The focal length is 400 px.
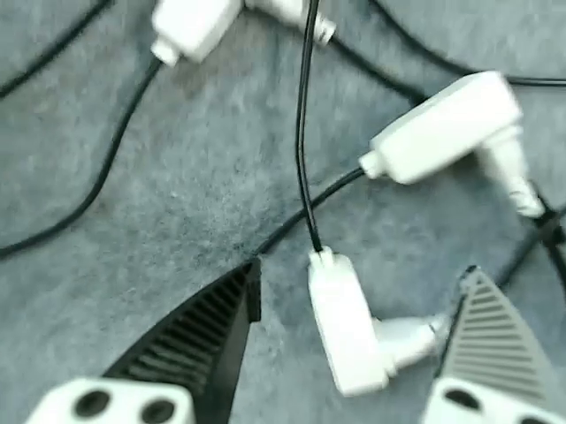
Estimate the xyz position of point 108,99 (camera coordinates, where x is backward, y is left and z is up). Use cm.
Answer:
(-17.6, 7.7, 5.0)

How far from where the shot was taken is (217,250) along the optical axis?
0.592 feet

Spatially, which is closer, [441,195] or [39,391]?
[441,195]

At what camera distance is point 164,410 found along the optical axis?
74 millimetres

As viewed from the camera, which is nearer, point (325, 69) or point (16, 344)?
point (325, 69)

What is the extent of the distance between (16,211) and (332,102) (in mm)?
152

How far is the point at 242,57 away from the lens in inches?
6.71

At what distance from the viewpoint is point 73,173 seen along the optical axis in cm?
18.1

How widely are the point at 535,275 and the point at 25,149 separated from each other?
0.23m

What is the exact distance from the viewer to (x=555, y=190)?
168mm

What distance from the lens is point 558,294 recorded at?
174 millimetres

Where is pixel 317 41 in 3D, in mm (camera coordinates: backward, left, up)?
(-167, -15, 72)

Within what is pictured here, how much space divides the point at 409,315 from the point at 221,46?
14.3 cm

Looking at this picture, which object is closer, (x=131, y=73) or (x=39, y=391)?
(x=131, y=73)

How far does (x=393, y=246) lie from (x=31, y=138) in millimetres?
169

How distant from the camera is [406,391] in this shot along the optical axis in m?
0.18

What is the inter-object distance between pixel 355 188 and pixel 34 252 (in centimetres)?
15.0

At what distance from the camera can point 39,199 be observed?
0.18 metres

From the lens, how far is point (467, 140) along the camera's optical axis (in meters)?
0.14

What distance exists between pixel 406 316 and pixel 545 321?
6.0cm

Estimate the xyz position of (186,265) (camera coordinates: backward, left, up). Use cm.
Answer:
(-18.2, 4.4, -2.4)
